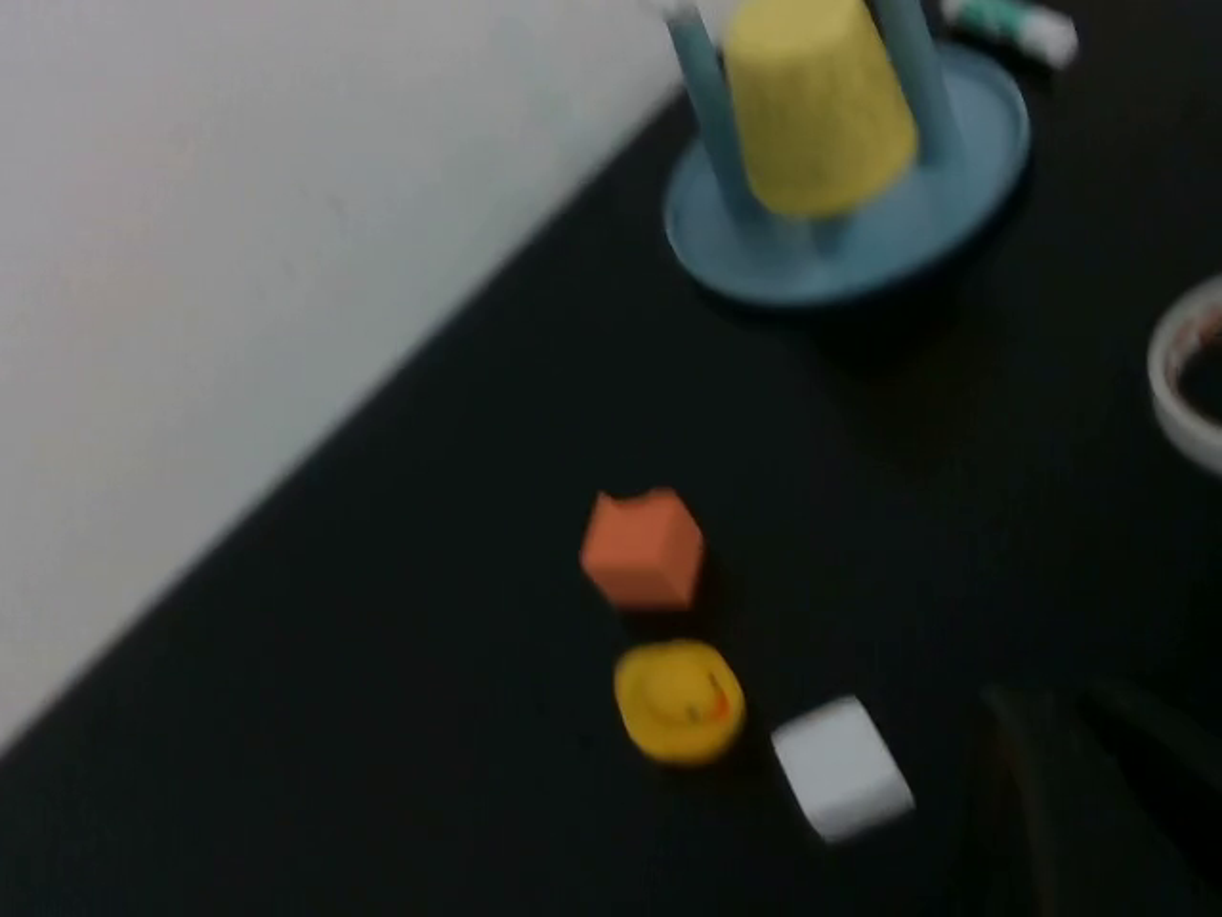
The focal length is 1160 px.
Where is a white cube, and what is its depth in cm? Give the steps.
Position in the image: (841, 770)
Edges: (811, 712), (869, 828)
Size in the image = sqrt((869 - 811)^2 + (828 - 712)^2) = 130 px
Real size ≈ 4.6 cm
Distance = focal length * real size / size in the image = 1160 * 4.6 / 130 = 41.0 cm
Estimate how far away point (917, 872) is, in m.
0.393
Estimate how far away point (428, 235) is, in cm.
69.2
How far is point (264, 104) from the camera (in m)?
0.593
